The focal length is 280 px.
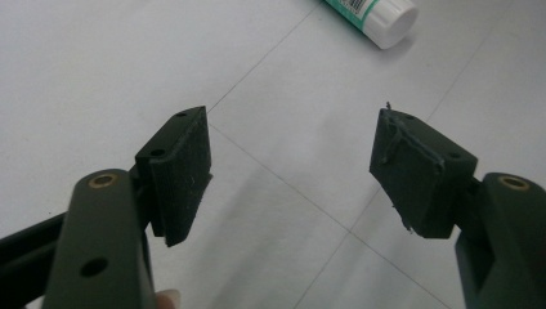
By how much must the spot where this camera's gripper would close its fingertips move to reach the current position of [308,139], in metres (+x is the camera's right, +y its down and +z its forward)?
(0.013, -0.003, 0.031)

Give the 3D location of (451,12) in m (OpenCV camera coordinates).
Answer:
(0.105, -0.084, 0.163)

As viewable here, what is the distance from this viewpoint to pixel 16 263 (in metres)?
0.062

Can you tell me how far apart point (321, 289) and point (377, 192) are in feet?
0.158

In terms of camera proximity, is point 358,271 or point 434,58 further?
point 434,58

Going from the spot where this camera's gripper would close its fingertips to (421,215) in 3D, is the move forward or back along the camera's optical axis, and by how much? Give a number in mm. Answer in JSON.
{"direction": "back", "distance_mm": 30}

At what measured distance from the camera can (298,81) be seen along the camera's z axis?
15.3 cm

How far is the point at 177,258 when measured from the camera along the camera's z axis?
0.121 metres

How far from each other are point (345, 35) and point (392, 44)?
1.07 inches

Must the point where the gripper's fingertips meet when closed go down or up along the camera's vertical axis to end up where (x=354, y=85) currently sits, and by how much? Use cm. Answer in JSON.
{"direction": "up", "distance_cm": 3.2}

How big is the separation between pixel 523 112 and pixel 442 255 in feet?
0.275

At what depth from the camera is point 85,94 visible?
162 mm

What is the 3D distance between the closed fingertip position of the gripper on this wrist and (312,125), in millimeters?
39

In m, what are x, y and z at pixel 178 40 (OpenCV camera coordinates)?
(-0.059, -0.071, 0.173)

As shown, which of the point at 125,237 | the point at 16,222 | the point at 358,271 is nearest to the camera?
the point at 125,237

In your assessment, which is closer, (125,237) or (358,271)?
(125,237)

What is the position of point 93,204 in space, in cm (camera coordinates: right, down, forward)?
(-4.4, 1.2, 6.8)

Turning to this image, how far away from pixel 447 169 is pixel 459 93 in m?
0.096

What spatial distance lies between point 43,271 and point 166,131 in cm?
4.7

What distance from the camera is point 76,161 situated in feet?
0.475

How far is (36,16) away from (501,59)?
0.294 m

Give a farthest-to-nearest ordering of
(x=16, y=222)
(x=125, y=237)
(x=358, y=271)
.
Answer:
(x=16, y=222)
(x=358, y=271)
(x=125, y=237)

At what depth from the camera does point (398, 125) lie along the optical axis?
0.082 metres

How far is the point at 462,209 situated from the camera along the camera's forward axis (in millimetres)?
71

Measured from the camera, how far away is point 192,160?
0.092 meters

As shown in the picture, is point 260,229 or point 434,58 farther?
point 434,58

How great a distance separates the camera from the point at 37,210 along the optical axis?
135 mm
